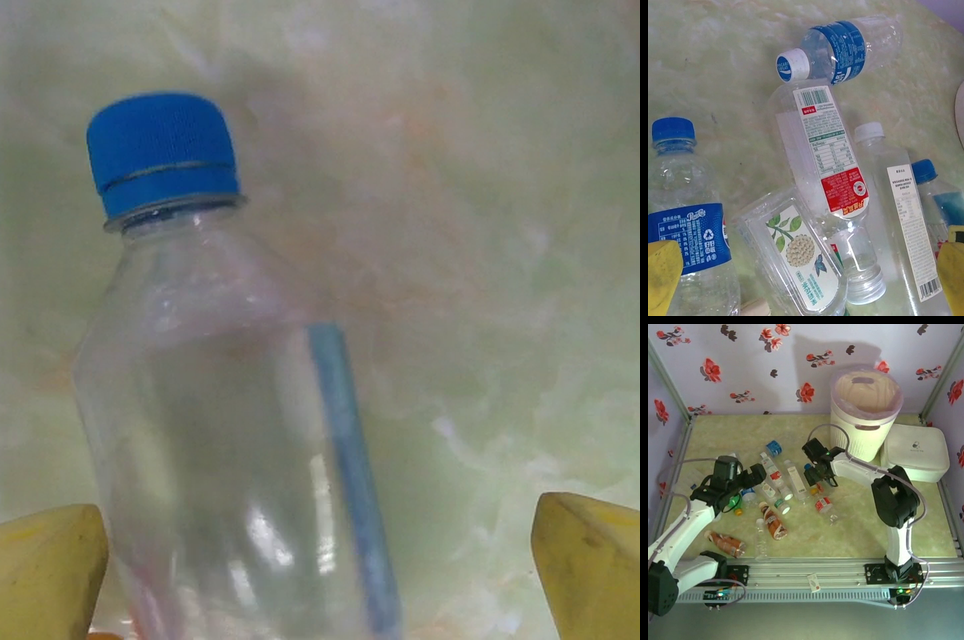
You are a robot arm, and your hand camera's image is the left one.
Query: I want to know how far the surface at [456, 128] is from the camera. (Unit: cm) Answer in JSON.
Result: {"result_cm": 15}
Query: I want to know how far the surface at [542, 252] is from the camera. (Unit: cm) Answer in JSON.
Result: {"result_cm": 16}
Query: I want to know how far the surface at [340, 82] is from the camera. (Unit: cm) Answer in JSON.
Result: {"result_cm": 14}
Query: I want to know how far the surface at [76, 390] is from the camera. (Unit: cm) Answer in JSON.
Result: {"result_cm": 13}
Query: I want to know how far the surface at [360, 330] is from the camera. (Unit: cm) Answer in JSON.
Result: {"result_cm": 15}
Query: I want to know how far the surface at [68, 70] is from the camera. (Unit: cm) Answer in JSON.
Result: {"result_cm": 13}
